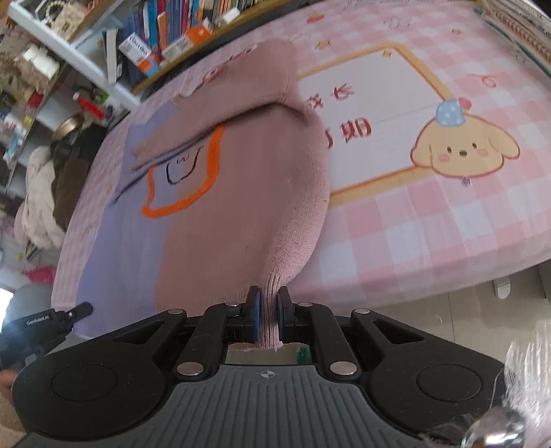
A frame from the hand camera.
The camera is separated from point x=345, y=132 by 23 cm.
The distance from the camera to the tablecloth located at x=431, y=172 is 17 cm.
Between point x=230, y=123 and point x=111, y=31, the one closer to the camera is point x=230, y=123.
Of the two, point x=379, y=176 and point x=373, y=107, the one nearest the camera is point x=379, y=176.
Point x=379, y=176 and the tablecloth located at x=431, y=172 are 4 cm apart.
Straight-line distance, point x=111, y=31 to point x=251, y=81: 52 cm.
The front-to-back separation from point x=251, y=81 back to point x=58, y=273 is 16 cm.
